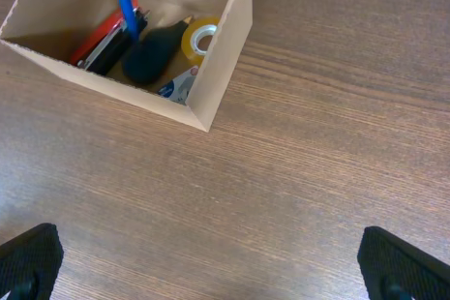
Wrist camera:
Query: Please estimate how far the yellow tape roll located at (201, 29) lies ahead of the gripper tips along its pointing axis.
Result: 281 mm
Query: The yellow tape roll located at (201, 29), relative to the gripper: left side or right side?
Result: left
